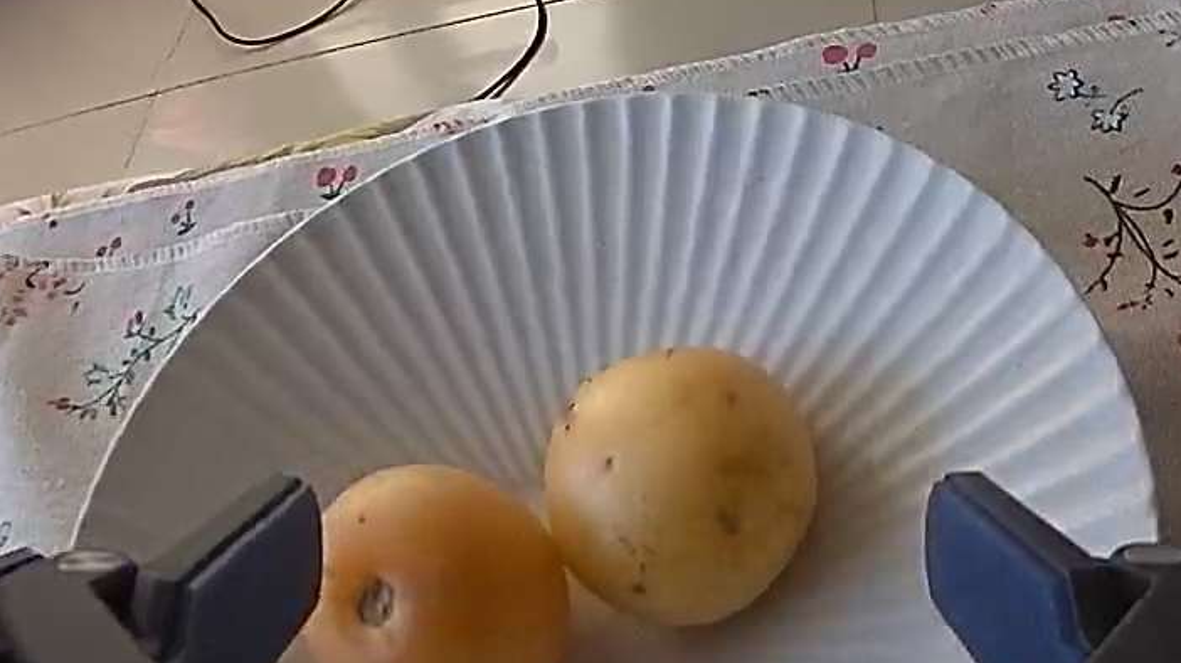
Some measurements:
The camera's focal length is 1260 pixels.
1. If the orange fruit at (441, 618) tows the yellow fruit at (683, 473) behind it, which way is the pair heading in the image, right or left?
left
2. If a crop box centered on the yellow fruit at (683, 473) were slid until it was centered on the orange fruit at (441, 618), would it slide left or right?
left
